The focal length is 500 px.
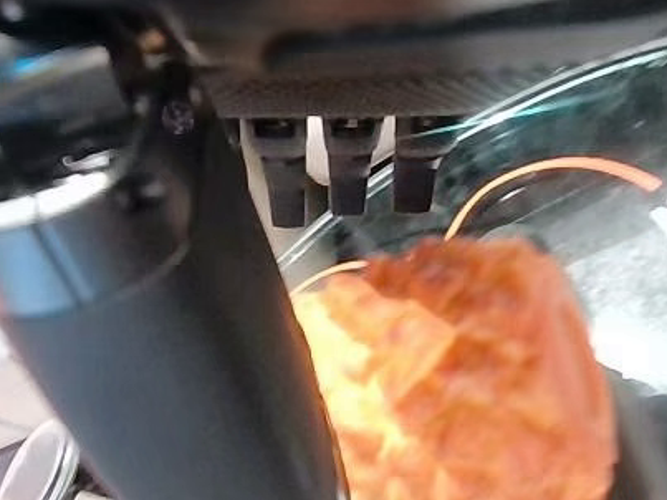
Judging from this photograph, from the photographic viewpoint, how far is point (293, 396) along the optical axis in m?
0.075

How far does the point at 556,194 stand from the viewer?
9.58 inches

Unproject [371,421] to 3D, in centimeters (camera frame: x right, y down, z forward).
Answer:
(1.0, 4.6, 13.4)

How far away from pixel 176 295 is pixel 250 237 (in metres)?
0.014

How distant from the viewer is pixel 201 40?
55mm

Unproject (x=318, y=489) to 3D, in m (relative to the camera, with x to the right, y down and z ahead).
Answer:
(-0.003, 0.039, 0.082)

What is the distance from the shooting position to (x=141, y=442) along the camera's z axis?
0.063 metres

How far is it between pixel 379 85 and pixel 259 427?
5.2 centimetres

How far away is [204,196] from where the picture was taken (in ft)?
0.203

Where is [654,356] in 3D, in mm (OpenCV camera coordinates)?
(110, 37, 179)

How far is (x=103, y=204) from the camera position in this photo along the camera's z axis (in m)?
0.053

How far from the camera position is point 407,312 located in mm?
140

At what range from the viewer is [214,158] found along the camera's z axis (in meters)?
0.063

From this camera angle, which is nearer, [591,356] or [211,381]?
[211,381]

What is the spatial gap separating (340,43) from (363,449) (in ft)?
0.359

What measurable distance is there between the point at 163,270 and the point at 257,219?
0.70 inches

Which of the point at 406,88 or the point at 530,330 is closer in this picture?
the point at 406,88

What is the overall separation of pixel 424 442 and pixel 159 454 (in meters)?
0.084

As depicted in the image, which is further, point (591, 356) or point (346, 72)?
point (591, 356)

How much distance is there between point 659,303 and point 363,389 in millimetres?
122

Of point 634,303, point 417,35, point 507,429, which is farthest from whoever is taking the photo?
point 634,303

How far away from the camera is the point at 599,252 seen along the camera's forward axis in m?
0.213

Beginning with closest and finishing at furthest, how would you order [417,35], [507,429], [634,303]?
[417,35], [507,429], [634,303]
